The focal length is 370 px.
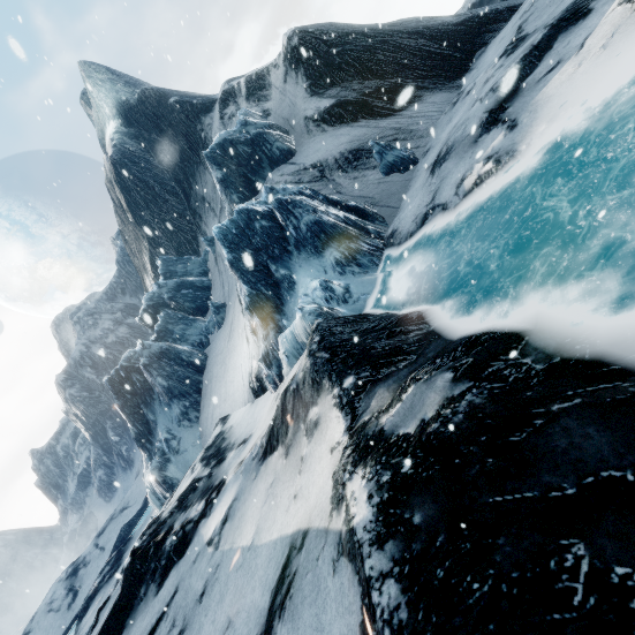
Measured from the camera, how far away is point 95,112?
4518cm

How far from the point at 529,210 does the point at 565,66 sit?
4.58 metres

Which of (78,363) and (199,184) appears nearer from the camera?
(199,184)

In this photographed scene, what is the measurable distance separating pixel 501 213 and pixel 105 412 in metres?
69.6

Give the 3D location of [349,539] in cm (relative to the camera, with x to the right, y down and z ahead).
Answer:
(32, 216, 360)

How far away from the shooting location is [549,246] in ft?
18.2

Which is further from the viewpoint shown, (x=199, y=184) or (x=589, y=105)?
(x=199, y=184)

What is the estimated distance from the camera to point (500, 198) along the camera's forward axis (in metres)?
7.79

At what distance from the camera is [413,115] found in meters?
17.6

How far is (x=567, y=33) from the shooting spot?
903cm

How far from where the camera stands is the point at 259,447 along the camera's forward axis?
946cm

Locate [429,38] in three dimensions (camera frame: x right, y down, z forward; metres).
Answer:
(6.30, -15.73, 20.46)

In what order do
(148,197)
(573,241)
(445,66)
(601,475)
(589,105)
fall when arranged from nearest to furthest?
1. (601,475)
2. (573,241)
3. (589,105)
4. (445,66)
5. (148,197)

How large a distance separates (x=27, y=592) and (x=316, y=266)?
93816mm

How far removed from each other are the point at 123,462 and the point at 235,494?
61.5m

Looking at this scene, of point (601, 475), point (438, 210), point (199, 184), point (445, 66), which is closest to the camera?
point (601, 475)

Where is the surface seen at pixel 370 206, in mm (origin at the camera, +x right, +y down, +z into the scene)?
(2296, -4797, 15831)

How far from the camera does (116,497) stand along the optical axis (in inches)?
2348

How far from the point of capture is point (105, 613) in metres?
11.2

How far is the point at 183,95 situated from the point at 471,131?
34.7 meters

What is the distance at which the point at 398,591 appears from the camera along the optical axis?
271 cm

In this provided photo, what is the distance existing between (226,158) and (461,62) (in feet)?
46.1

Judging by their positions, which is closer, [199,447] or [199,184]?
[199,447]
